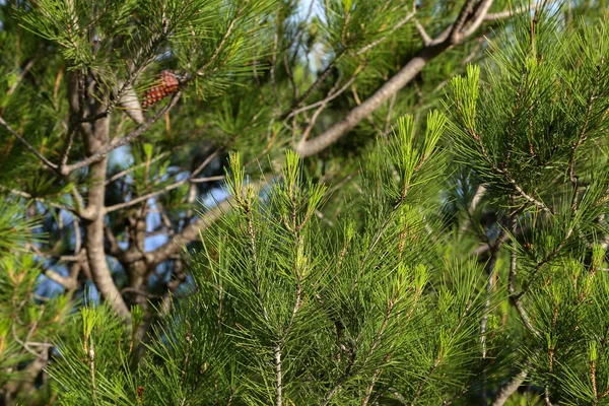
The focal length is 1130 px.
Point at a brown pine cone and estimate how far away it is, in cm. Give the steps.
Pixel: (161, 88)
Edges: (142, 107), (176, 75)
Size in pixels = √((176 − 142)² + (107 − 75)²) = 47 px
Actual size ≈ 7.5 cm
Depth = focal length × actual size ÷ size in pixels = 1130 × 7.5 ÷ 47 = 180.3 cm
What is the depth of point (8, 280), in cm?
216.0
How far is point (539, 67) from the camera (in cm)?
150.8
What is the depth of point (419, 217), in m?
1.508
